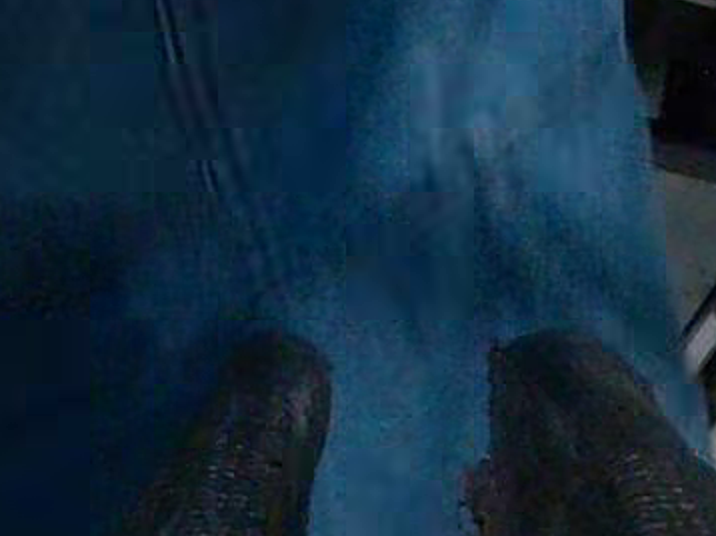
Of the surface at x=595, y=347 and the surface at x=669, y=527, the camera is farther from the surface at x=595, y=347.
The depth at the surface at x=517, y=511 is 0.08 m.
Measured in 3D, the distance from the surface at x=161, y=529 to the surface at x=669, y=527 is 0.04 m.
The distance between the lens and the surface at x=709, y=473 is 0.07 m.
